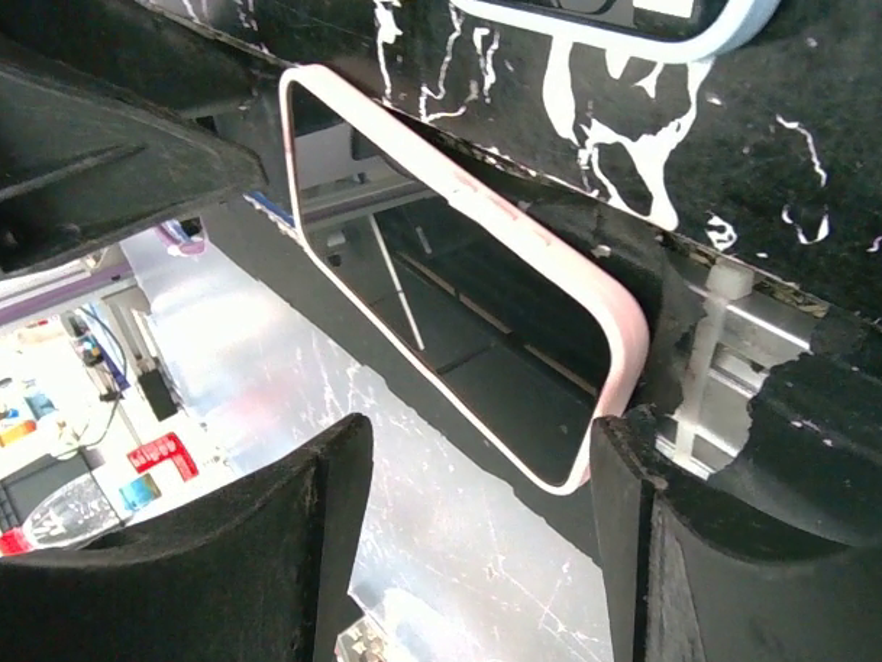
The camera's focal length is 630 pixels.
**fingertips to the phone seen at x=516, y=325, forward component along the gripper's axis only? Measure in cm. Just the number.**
3.2

